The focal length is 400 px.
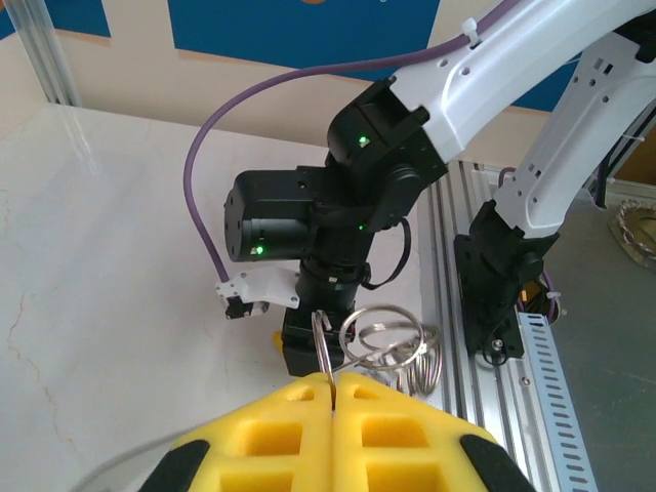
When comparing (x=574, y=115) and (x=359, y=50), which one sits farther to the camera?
(x=359, y=50)

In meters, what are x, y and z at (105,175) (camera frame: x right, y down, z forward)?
(-0.357, -0.111, 0.639)

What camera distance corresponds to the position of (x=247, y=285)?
37.1cm

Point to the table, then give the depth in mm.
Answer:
[93, 257], 530 mm

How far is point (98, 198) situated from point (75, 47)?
319 millimetres

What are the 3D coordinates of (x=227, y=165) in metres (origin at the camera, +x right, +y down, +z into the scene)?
(-0.174, -0.137, 0.692)

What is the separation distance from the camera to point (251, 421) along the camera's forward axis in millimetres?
71

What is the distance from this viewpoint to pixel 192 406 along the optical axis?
0.417 m

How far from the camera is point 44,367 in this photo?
0.427 metres

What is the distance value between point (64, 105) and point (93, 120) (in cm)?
8.3

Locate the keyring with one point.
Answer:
(381, 339)

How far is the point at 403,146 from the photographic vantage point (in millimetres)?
266

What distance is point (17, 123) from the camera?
69.9cm

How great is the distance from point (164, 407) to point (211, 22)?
580mm

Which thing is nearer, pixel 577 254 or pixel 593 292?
pixel 593 292

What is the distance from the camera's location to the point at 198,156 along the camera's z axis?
69.7 centimetres

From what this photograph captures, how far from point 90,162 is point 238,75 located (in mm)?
288

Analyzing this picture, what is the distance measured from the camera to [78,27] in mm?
683
